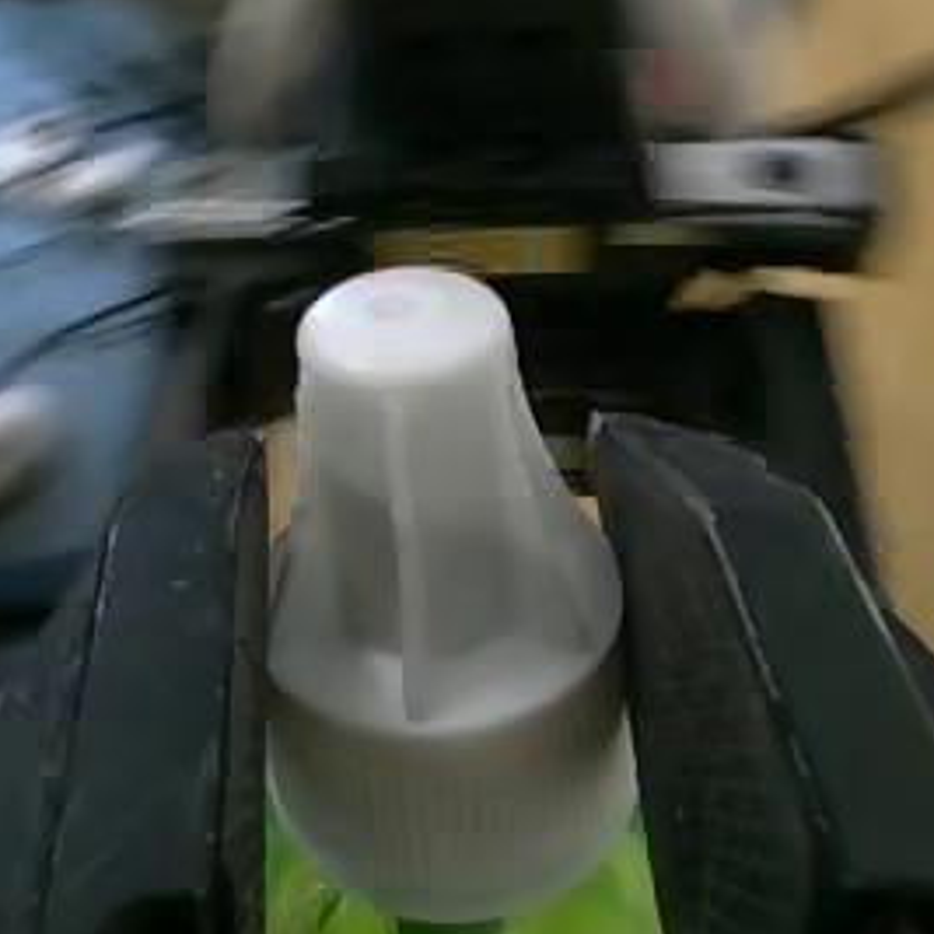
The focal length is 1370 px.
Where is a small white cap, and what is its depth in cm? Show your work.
Position in the image: (453, 781)
Endpoints: (451, 274), (451, 921)
Size in pixels = 921 - 274 = 647 px
Real size ~ 4.3 cm
Distance from the camera = focal length * real size / size in pixels = 1370 * 4.3 / 647 = 9.1 cm
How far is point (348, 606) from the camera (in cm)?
8.7
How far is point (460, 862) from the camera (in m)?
0.09
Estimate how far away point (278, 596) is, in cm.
9.1
